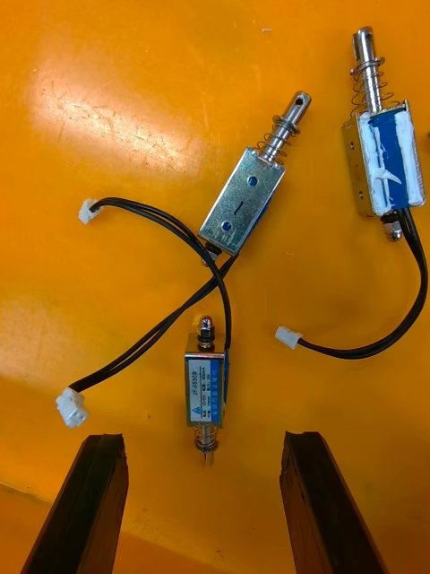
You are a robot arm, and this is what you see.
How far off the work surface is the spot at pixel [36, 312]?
0 millimetres

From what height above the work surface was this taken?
123 millimetres

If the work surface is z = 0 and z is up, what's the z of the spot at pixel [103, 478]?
53 millimetres

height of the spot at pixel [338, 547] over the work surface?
69 millimetres

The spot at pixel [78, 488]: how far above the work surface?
57 millimetres

